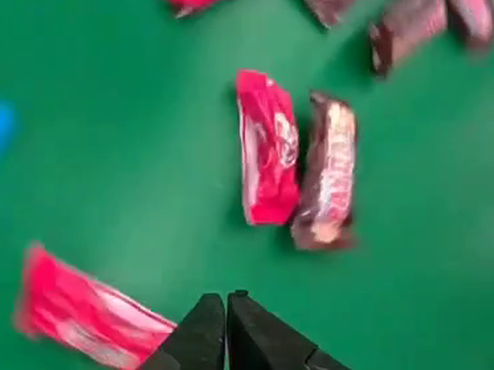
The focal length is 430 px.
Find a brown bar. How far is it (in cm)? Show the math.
Position in the image: (327, 166)
Edges: (319, 250), (331, 99)
Size in pixels = √((331 − 319)² + (250 − 99)²) = 151 px
Physical size ≈ 8.7 cm
Depth = focal length × physical size ÷ size in pixels = 430 × 8.7 ÷ 151 = 24.8 cm
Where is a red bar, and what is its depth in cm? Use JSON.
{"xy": [89, 318], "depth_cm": 18.5}
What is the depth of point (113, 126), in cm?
21.7
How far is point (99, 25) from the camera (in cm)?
22.2
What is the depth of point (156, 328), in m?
0.196
